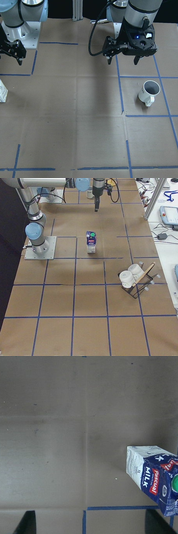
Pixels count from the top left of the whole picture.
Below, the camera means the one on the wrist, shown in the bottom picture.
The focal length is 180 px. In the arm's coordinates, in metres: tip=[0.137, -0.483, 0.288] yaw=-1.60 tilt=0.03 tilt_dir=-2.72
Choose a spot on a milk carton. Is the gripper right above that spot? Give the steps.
Milk carton: pixel (162, 478)
Spot straight below the gripper: (80, 457)
Gap right in the image ≈ 0.125 m
Gap up in the image ≈ -0.006 m
Image right, in the arm's axes = (cos(yaw), sin(yaw)) = (cos(-1.60), sin(-1.60)) = (-0.029, -1.000)
Image up, in the arm's axes = (-sin(yaw), cos(yaw)) = (1.000, -0.029)
Move = gap right * image right + gap up * image up = 0.125 * (-0.029, -1.000) + (-0.006) * (1.000, -0.029) = (-0.010, -0.125) m
New position = tip + move = (0.137, -0.483) + (-0.010, -0.125) = (0.127, -0.608) m
Length of the move = sqrt((-0.010)^2 + (-0.125)^2) = 0.125 m
Lined up (within 0.02 m)? 0.125 >= 0.02, so no
